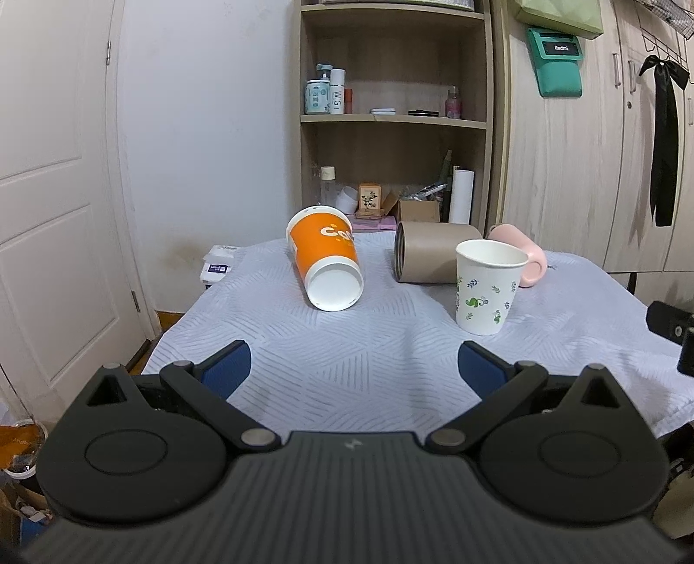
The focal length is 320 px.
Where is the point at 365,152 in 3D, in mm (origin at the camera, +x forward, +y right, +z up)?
(985, 46, 364)

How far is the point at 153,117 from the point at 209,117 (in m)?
0.269

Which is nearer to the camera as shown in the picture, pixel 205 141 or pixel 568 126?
pixel 568 126

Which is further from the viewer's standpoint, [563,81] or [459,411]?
[563,81]

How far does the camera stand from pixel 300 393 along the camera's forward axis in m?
0.220

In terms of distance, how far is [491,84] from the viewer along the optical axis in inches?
25.28

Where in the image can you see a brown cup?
(433,256)

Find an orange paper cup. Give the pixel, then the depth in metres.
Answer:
(325, 260), 0.316 metres

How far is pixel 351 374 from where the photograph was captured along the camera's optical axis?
9.53 inches

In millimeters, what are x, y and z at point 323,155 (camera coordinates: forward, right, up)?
(991, -89, 357)

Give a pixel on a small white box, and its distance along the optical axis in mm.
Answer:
[219,265], 954 mm

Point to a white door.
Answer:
(57,195)

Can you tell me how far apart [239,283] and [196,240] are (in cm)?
97.8

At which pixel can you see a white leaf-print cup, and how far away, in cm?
(487, 286), 27.1 cm

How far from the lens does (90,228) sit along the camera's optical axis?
93.8 centimetres

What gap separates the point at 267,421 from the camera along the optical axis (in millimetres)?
192

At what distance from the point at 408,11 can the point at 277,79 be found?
0.550m

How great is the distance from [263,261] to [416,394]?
11.94 inches

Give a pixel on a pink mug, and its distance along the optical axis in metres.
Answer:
(536, 269), 0.368 metres

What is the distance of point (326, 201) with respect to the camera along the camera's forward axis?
3.048 feet

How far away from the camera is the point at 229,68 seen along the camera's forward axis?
0.957m

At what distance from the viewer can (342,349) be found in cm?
27.3

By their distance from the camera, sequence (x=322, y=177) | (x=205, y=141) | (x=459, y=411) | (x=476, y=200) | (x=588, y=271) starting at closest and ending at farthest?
(x=459, y=411) → (x=588, y=271) → (x=476, y=200) → (x=322, y=177) → (x=205, y=141)
